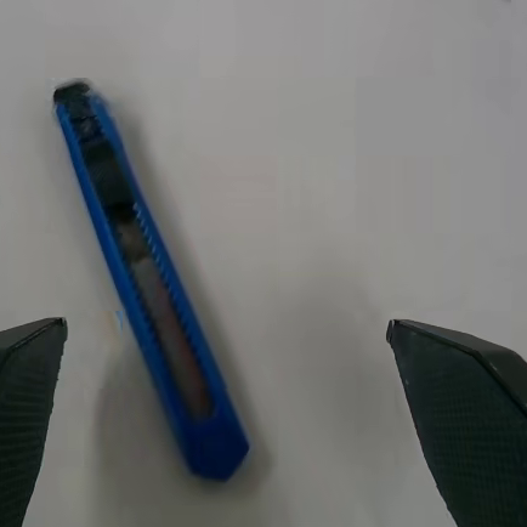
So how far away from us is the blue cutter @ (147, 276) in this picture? 12.6 cm
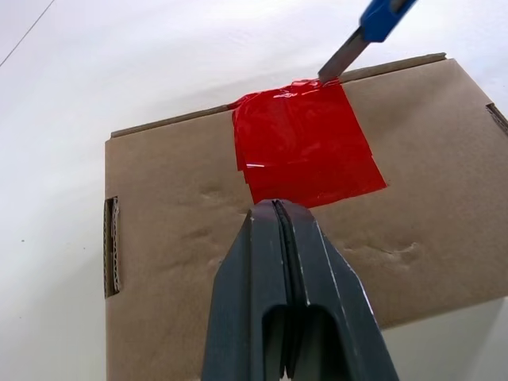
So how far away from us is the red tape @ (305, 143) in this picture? 12.6 cm
